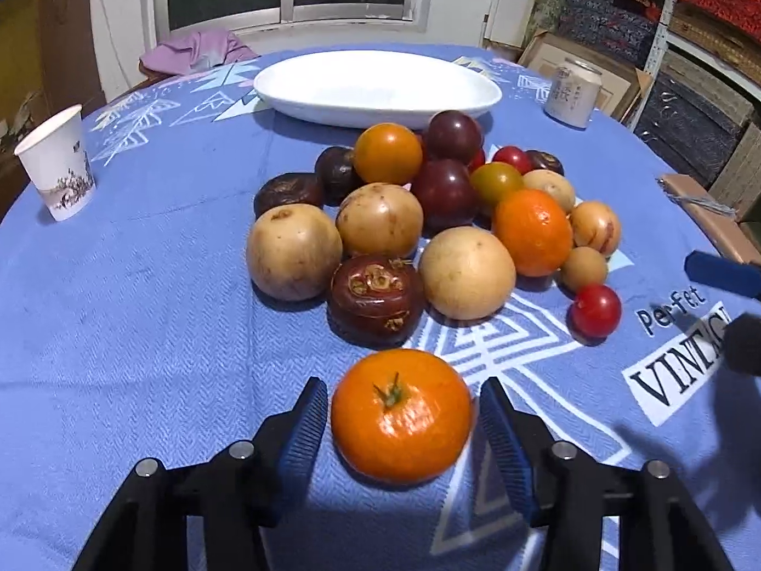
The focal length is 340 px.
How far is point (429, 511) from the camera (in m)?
0.102
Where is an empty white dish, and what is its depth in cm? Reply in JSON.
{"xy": [376, 86], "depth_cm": 33.6}
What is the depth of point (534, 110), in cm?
38.4
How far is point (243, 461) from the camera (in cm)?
6.7
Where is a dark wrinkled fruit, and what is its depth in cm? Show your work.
Location: (376, 297)
Endpoints: (330, 289), (421, 311)
Span in pixels = √((421 − 330)² + (311 − 289)²) = 94 px
Physical span ≈ 3.9 cm
Distance = focal length × physical span / span in pixels = 340 × 3.9 / 94 = 14.1 cm
